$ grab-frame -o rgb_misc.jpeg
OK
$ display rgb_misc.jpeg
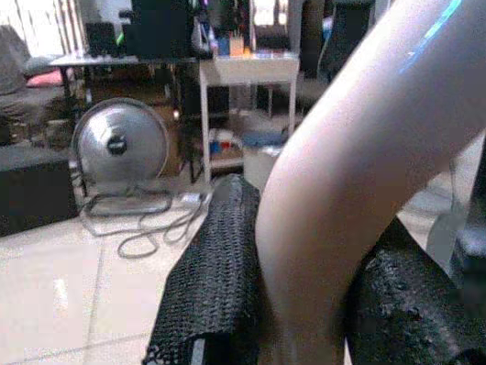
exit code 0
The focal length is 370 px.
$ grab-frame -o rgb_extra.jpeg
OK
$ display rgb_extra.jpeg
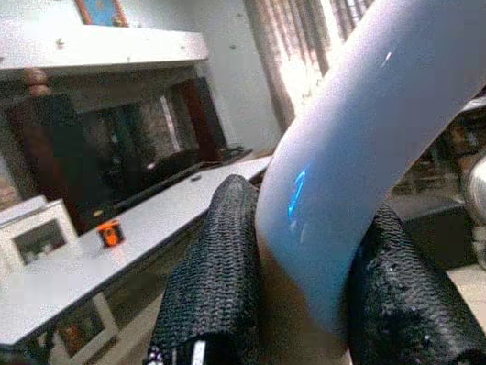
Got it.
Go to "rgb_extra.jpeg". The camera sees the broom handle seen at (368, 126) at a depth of 6.4 centimetres.
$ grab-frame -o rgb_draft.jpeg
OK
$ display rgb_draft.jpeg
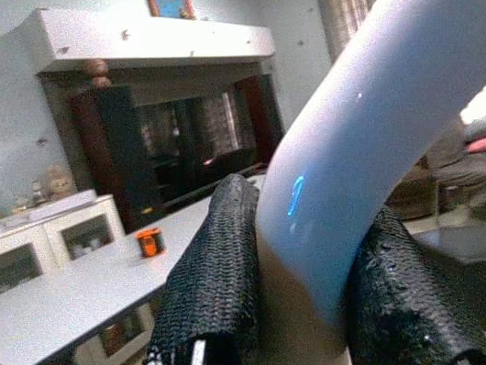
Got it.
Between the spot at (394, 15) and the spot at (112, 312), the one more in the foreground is the spot at (394, 15).
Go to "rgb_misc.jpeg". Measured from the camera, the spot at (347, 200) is 6.0 centimetres away.
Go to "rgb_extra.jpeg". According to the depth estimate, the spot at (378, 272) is 6.0 centimetres from the camera.
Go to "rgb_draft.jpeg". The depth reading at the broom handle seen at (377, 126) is 6.4 centimetres.
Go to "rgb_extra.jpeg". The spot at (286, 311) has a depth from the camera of 7.3 centimetres.
